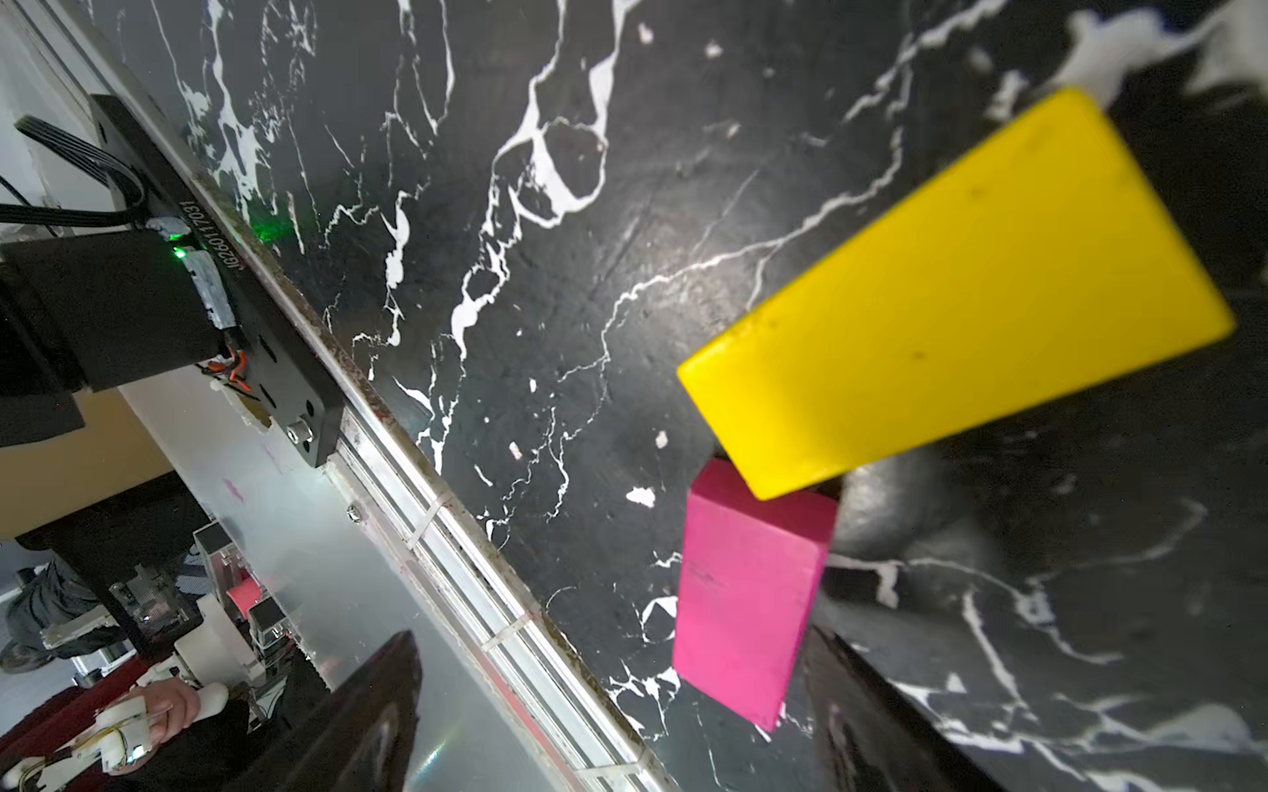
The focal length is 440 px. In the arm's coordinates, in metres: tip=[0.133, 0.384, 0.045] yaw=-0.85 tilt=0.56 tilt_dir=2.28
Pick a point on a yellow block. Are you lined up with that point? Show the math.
Yellow block: at (1027, 282)
Spot straight below the gripper: (689, 545)
Error right in the picture: about 0.045 m
Error up in the picture: about 0.076 m
Picture right, in the arm's axes = (cos(yaw), sin(yaw)) = (cos(-0.85), sin(-0.85)) = (0.660, -0.751)
Picture up, in the arm's axes = (-sin(yaw), cos(yaw)) = (0.751, 0.660)
Move = error right * picture right + error up * picture up = 0.045 * (0.660, -0.751) + 0.076 * (0.751, 0.660) = (0.087, 0.016) m
New position = tip + move = (0.133, 0.384) + (0.087, 0.016) = (0.220, 0.400) m
Length of the move = sqrt(0.087^2 + 0.016^2) = 0.088 m
Lined up (within 0.02 m)? 0.088 >= 0.02, so no
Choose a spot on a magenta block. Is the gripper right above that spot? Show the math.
Magenta block: at (755, 546)
Spot straight below the gripper: (689, 545)
Error right in the picture: about 0.019 m
Error up in the picture: about 0.022 m
Picture right, in the arm's axes = (cos(yaw), sin(yaw)) = (cos(-0.85), sin(-0.85)) = (0.660, -0.751)
Picture up, in the arm's axes = (-sin(yaw), cos(yaw)) = (0.751, 0.660)
Move = error right * picture right + error up * picture up = 0.019 * (0.660, -0.751) + 0.022 * (0.751, 0.660) = (0.029, 0.000) m
New position = tip + move = (0.133, 0.384) + (0.029, 0.000) = (0.162, 0.384) m
Length of the move = sqrt(0.029^2 + 0.000^2) = 0.029 m
Lined up (within 0.02 m)? 0.029 >= 0.02, so no
